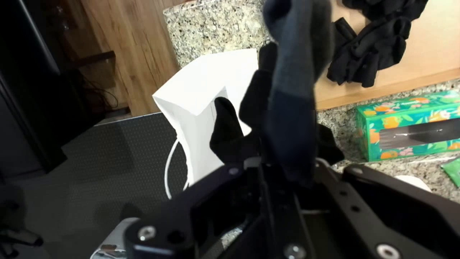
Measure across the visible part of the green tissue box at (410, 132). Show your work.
True size ≈ 13.9 cm
Edge pixels: (406, 98), (413, 155)
Apparent size = sqrt((413 - 406)^2 + (155 - 98)^2) = 57 px
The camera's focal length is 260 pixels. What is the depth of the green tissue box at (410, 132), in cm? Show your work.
Distance from the camera = focal length * true size / apparent size = 260 * 13.9 / 57 = 63.4 cm
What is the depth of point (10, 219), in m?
2.372
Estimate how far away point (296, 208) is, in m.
0.090
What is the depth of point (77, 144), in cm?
192.3
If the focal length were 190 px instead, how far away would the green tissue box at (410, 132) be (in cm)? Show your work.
Distance from the camera = focal length * true size / apparent size = 190 * 13.9 / 57 = 46.3 cm
